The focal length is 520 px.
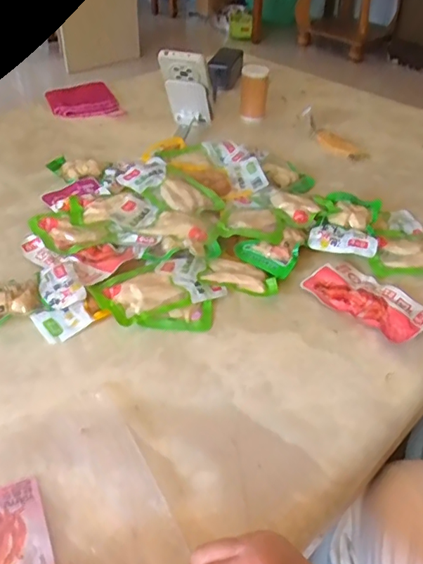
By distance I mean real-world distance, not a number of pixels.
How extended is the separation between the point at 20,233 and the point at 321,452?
0.46m

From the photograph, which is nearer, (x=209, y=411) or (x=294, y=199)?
(x=209, y=411)

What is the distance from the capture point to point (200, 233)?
62.1cm

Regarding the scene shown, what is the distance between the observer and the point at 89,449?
434 mm

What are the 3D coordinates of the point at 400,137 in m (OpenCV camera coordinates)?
(0.349, -0.267, 0.965)

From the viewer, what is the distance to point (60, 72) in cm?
240.1

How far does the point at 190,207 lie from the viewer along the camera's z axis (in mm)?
690

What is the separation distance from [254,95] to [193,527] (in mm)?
770

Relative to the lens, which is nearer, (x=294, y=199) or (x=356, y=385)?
(x=356, y=385)

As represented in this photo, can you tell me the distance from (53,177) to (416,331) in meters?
0.54

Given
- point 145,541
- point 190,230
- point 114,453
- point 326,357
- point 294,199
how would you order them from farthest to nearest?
point 294,199 → point 190,230 → point 326,357 → point 114,453 → point 145,541

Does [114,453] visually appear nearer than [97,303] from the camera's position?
Yes

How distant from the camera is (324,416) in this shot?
18.47 inches

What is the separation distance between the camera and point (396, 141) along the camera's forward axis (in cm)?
95.1

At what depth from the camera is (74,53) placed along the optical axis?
7.814 feet

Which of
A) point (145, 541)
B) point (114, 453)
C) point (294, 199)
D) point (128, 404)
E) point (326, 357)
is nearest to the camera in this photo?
point (145, 541)

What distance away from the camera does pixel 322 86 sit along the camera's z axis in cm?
110.0

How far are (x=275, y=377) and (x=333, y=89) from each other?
794mm

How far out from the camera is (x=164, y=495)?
401 millimetres

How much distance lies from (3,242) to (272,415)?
0.40m

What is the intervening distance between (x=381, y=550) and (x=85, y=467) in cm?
26.8

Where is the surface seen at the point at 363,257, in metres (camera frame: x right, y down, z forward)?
(0.185, -0.029, 0.629)

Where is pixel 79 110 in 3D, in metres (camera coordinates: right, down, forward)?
(-0.237, -0.308, 0.956)
